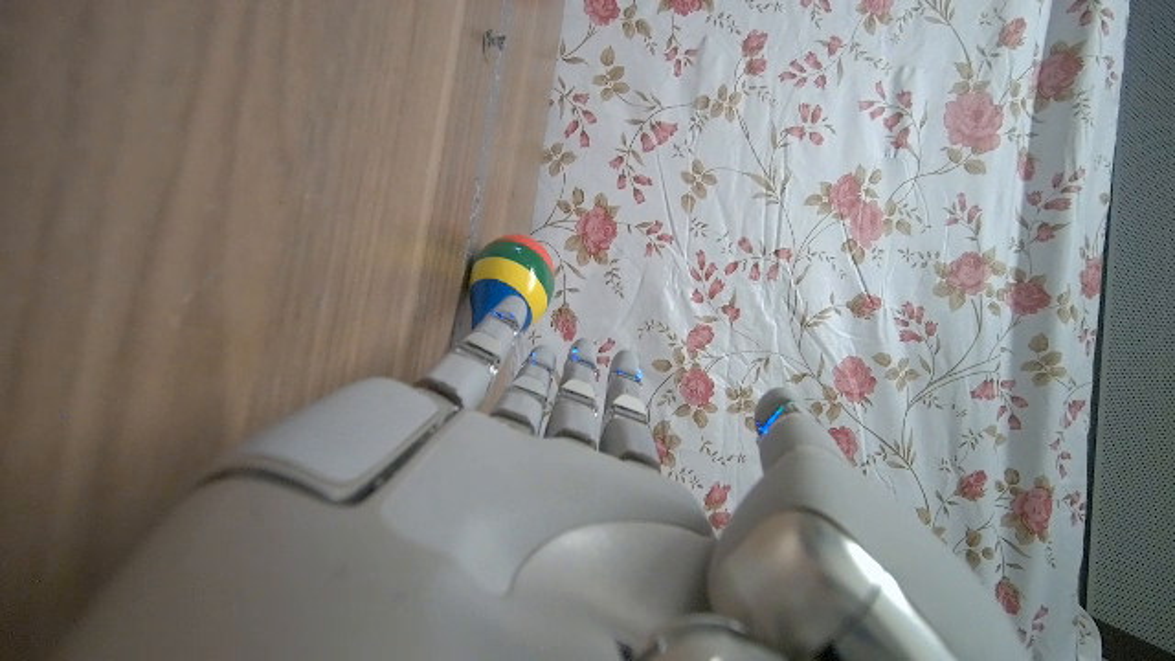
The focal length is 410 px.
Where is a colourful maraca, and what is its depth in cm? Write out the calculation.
Position in the image: (511, 265)
Edges: (470, 282), (553, 282)
Size in pixels = 553 − 470 = 83 px
Real size ≈ 5.5 cm
Distance = focal length × real size / size in pixels = 410 × 5.5 / 83 = 27.2 cm
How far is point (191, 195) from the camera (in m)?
0.08
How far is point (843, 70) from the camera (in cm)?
58.0
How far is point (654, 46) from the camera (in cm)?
56.8
